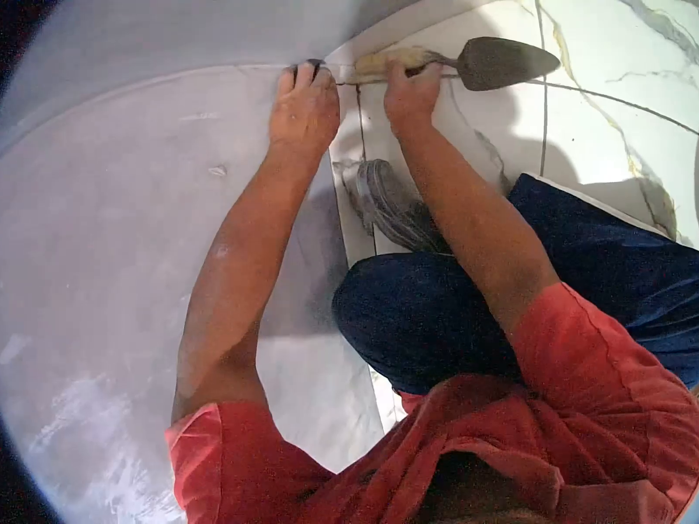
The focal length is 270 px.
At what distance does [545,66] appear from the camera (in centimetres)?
17.5

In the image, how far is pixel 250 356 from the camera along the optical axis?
230 millimetres

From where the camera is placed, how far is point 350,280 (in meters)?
0.376

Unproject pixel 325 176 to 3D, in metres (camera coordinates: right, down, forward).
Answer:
(-0.040, -0.132, 0.406)

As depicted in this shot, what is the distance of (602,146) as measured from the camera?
0.733ft

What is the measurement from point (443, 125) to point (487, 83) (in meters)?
0.130

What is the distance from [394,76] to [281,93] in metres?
0.151

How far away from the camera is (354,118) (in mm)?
423

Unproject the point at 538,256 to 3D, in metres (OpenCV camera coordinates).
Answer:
(0.200, -0.005, 0.237)

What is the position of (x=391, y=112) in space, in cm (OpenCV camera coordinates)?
(5.0, -19.6, 31.0)

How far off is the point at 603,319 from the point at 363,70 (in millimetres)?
460

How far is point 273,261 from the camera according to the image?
0.851 ft

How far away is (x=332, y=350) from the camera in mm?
509

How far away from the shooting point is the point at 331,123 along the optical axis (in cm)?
30.6

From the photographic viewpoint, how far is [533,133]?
0.285m
